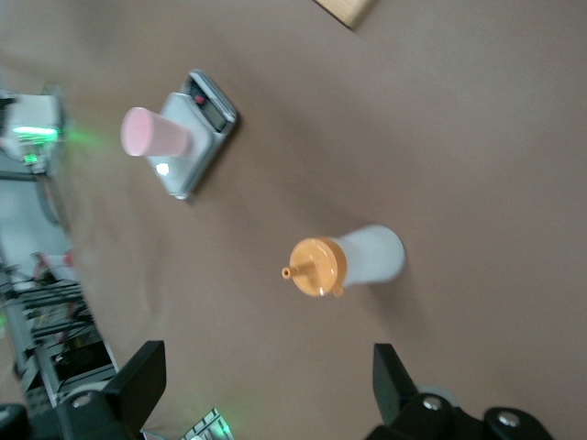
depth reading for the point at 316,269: 12.7 in
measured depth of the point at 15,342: 52.4 in
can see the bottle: True
